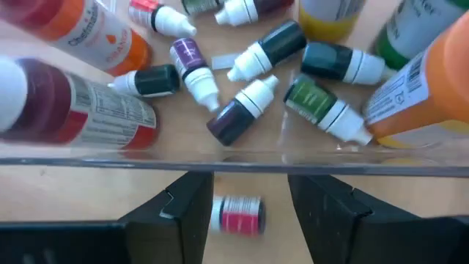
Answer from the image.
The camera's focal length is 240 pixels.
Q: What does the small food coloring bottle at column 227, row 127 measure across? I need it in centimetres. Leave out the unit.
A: 1.8
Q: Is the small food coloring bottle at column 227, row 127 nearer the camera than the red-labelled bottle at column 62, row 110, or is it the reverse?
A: red-labelled bottle
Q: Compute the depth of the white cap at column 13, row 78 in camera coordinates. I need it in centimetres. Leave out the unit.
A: 8.7
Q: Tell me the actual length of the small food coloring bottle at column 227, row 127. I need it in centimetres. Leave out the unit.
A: 5.2
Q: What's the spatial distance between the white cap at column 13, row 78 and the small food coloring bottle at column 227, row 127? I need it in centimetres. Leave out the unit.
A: 9.3
